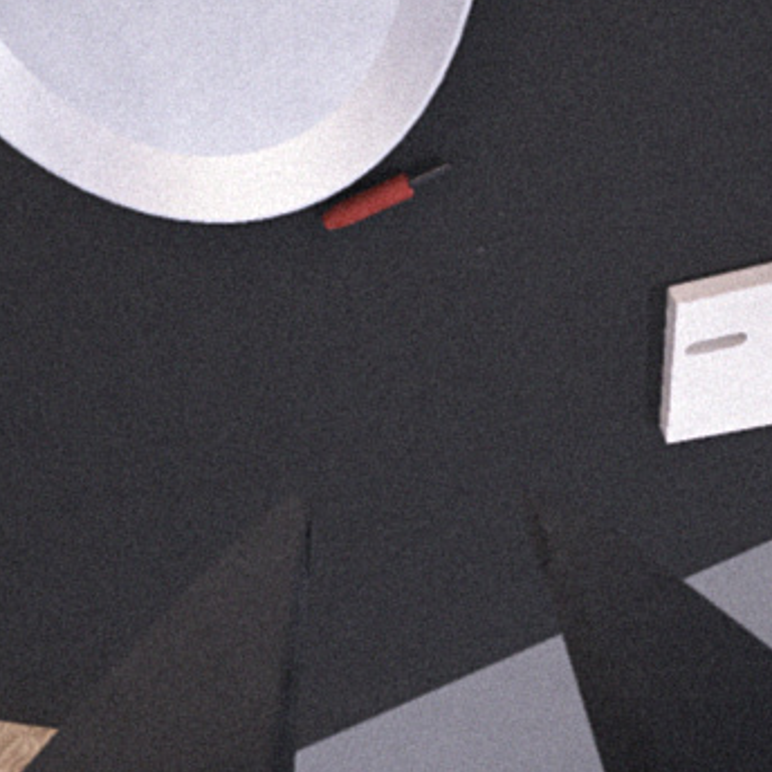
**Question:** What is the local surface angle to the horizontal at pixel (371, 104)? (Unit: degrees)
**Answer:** 33°

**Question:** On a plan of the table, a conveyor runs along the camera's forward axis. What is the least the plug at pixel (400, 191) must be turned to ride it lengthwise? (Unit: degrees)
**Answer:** 67°

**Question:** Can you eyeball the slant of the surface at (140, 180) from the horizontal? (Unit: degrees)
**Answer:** 34°

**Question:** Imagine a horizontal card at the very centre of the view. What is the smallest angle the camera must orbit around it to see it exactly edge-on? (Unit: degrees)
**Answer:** 44°

